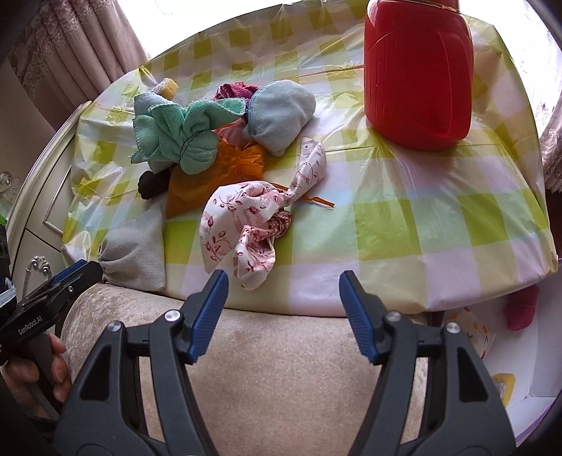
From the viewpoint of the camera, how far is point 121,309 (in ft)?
0.480

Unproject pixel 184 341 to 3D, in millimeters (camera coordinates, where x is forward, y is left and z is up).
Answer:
(66, 38, -47)

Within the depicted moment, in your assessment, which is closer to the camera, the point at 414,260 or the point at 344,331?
the point at 344,331

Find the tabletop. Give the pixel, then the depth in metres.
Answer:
[404,210], 0.174 metres

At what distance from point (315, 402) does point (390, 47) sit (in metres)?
0.267

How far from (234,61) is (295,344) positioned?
0.587 metres

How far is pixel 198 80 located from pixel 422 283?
2.017 feet

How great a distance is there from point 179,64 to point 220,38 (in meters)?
0.141

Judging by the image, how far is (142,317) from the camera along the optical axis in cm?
13.6

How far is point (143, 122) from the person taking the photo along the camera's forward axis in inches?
7.90

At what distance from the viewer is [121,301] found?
159 millimetres

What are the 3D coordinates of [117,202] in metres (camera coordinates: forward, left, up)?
(0.326, 0.323, 0.030)

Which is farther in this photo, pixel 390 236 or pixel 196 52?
pixel 196 52

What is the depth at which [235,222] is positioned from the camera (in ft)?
0.497

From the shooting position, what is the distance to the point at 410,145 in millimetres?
201

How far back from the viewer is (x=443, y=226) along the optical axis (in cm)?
15.5

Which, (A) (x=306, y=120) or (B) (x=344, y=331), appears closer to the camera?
(B) (x=344, y=331)

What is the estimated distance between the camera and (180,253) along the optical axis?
0.218 metres

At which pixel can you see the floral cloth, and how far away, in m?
(242,225), 0.154 m
